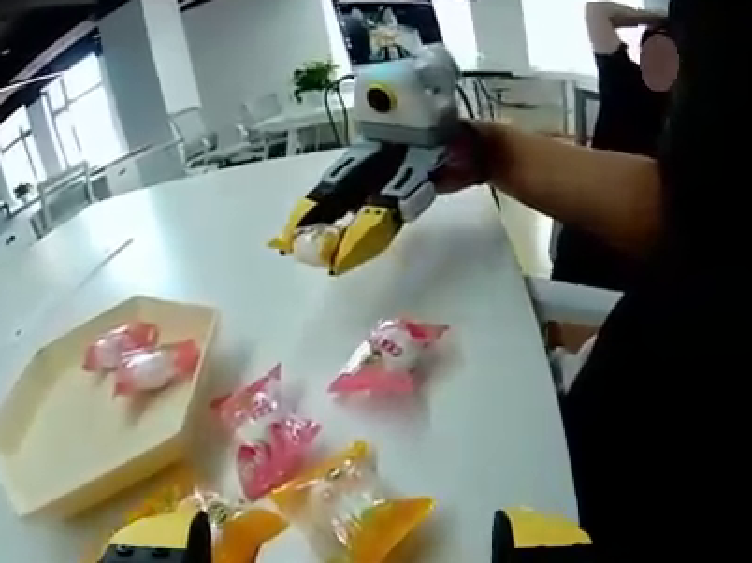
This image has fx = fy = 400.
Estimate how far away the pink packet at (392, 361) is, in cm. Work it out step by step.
Actual size: about 3.7 cm
Edges: (365, 341), (416, 379)
Size in pixels = sqrt((416 - 365)^2 + (379 - 341)^2) = 64 px
Depth = focal length * actual size / size in pixels = 400 * 3.7 / 64 = 23.1 cm
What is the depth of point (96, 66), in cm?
348.0
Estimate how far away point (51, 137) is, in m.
3.892
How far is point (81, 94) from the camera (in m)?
3.651
